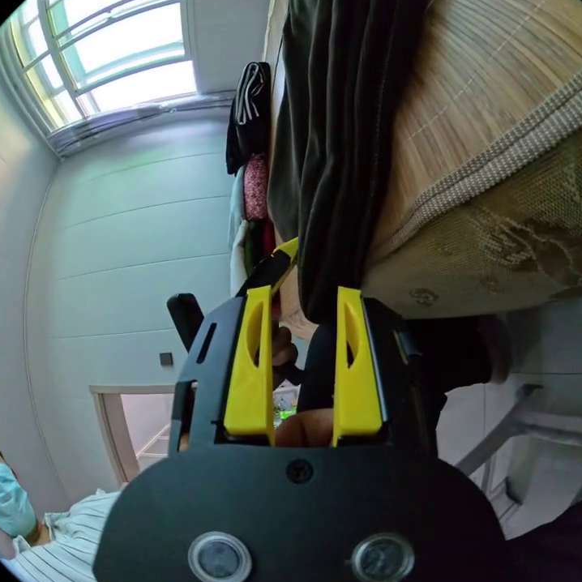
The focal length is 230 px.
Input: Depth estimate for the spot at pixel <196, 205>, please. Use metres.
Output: 2.18
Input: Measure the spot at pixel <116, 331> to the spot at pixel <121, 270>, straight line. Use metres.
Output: 0.60
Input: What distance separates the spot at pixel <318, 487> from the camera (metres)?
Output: 0.04
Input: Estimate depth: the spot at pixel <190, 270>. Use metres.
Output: 2.04
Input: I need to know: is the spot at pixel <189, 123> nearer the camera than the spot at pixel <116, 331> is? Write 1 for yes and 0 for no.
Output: 0
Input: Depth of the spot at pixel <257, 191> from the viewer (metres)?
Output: 1.08
